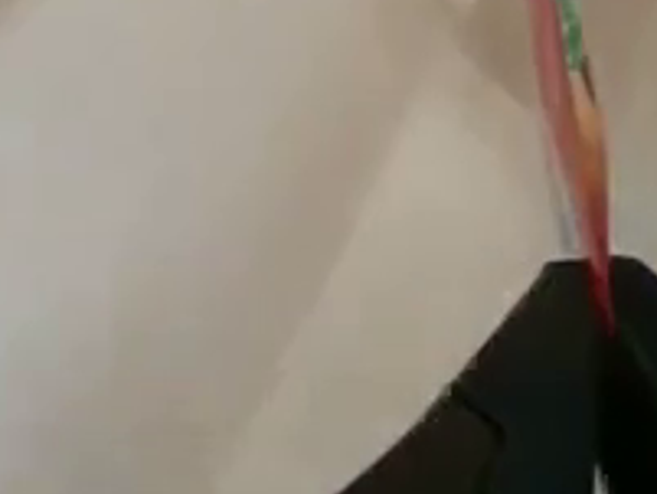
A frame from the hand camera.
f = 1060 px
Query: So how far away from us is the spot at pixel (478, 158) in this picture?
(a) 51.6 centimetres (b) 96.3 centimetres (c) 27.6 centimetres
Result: c
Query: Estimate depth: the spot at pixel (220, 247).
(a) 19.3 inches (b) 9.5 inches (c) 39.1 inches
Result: b
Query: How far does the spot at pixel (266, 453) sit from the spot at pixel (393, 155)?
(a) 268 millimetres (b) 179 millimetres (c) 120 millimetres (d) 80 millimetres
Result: d
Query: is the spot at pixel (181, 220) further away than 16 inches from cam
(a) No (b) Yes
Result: a
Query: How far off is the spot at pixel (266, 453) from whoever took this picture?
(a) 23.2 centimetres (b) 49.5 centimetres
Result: a
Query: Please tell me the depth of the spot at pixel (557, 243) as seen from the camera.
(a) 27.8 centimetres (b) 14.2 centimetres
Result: a
